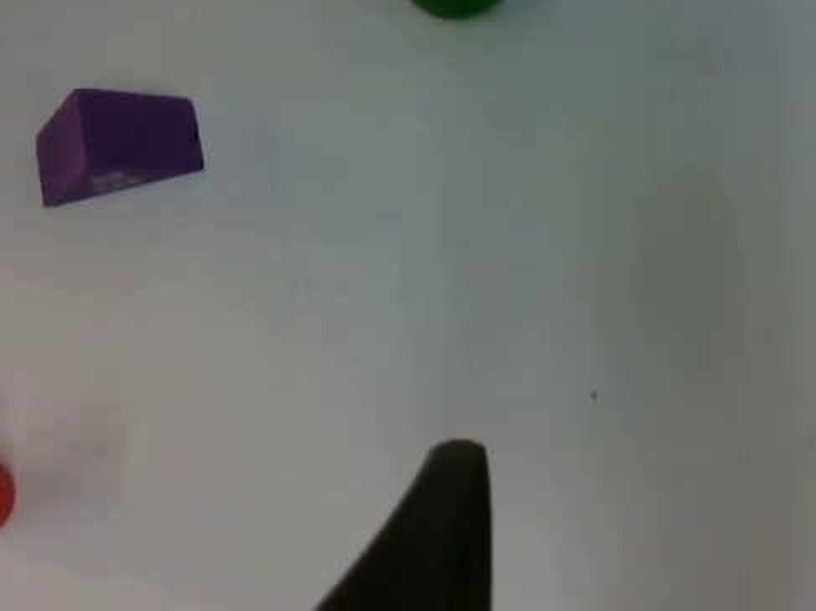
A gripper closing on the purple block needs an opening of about 1.4 inches.
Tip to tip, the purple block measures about 2.3 inches.
